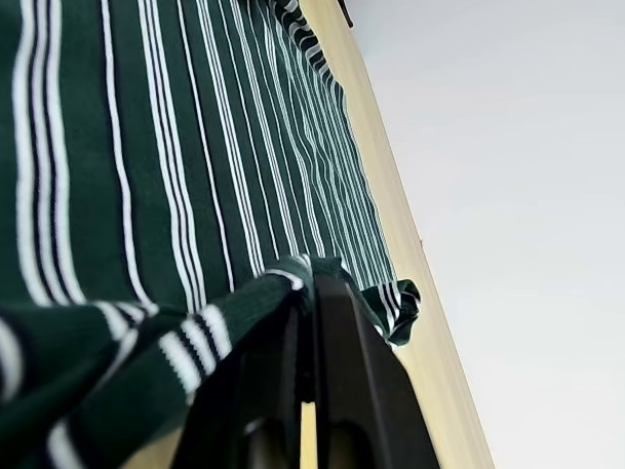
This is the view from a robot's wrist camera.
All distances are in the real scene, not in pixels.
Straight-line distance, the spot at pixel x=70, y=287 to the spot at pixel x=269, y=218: 11.2 cm.
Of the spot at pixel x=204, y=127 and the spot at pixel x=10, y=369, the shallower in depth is the spot at pixel x=10, y=369.
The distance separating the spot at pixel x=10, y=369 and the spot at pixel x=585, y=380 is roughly 72.6 cm.
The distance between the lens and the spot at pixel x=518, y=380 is 56.6 cm.
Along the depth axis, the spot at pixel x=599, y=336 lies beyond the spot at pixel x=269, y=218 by 33.7 cm.
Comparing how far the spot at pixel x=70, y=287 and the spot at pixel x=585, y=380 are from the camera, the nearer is the spot at pixel x=70, y=287.
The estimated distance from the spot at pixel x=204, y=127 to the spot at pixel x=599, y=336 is 68.6 cm.
